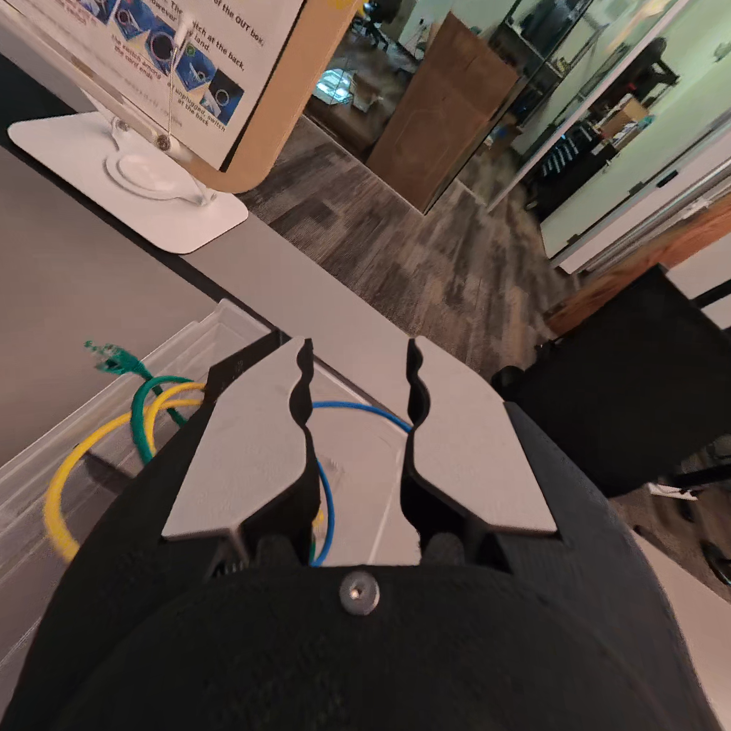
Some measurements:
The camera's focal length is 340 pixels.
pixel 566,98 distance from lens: 4.88 m
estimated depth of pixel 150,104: 0.28 m
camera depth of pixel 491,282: 2.65 m
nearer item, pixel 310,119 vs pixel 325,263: Pixel 325,263
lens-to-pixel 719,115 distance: 2.67 m
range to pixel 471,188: 3.64 m
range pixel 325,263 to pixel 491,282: 1.54 m
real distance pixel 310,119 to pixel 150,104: 2.69 m
